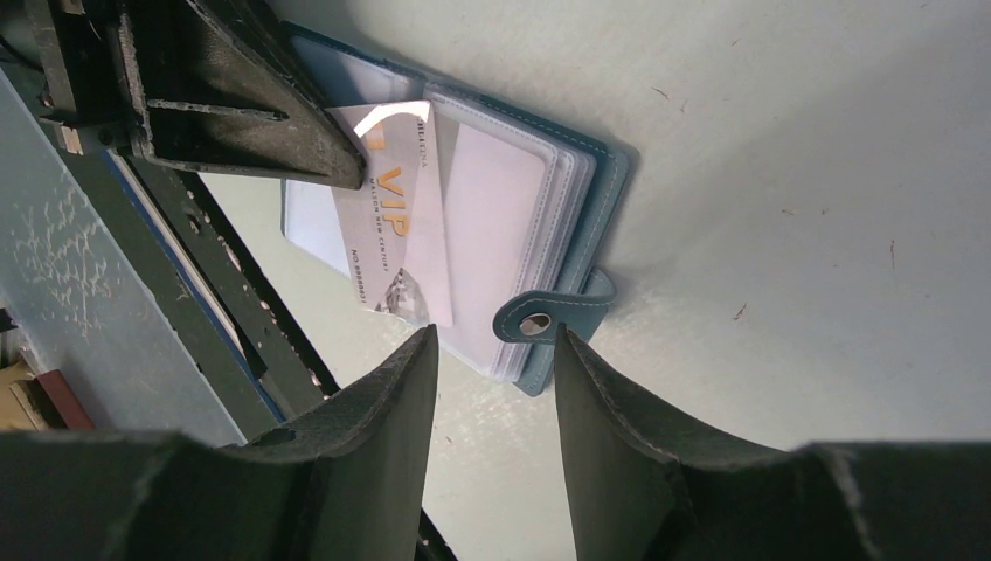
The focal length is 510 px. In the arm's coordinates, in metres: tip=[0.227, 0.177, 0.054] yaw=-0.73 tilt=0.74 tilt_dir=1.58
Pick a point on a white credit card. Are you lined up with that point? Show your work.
White credit card: pixel (390, 213)
Spot straight below the gripper: (494, 337)
Gap right in the image ≈ -0.067 m
Gap up in the image ≈ 0.023 m
Image right, in the arm's axes = (cos(yaw), sin(yaw)) = (cos(-0.73), sin(-0.73)) = (0.745, -0.667)
Image up, in the arm's axes = (-sin(yaw), cos(yaw)) = (0.667, 0.745)
Move = gap right × image right + gap up × image up = -0.067 × (0.745, -0.667) + 0.023 × (0.667, 0.745) = (-0.035, 0.062) m
New position = tip + move = (0.227, 0.177) + (-0.035, 0.062) = (0.192, 0.239) m
Length of the move = √((-0.035)² + 0.062²) = 0.071 m
Lined up (within 0.02 m)? 0.071 ≥ 0.02, so no
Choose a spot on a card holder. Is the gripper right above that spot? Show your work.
Card holder: pixel (541, 309)
Spot straight below the gripper: (494, 337)
Gap right in the image ≈ 0.011 m
Gap up in the image ≈ 0.009 m
Image right, in the arm's axes = (cos(yaw), sin(yaw)) = (cos(-0.73), sin(-0.73)) = (0.745, -0.667)
Image up, in the arm's axes = (-sin(yaw), cos(yaw)) = (0.667, 0.745)
Move = gap right × image right + gap up × image up = 0.011 × (0.745, -0.667) + 0.009 × (0.667, 0.745) = (0.014, -0.001) m
New position = tip + move = (0.227, 0.177) + (0.014, -0.001) = (0.241, 0.176) m
Length of the move = √(0.014² + (-0.001)²) = 0.014 m
Lined up (within 0.02 m)? 0.014 < 0.02, so yes
